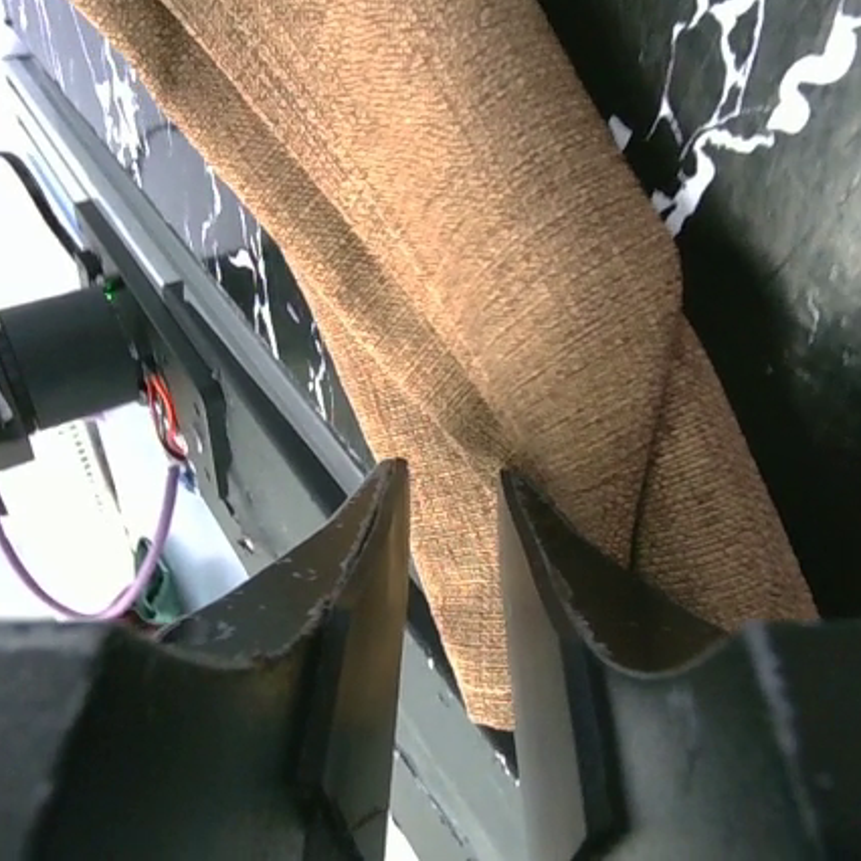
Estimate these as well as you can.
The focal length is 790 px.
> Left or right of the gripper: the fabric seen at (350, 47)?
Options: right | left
left
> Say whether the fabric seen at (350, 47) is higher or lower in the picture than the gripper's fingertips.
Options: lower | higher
higher
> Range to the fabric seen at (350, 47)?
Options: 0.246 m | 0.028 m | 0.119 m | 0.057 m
0.119 m
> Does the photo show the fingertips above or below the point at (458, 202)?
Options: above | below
below
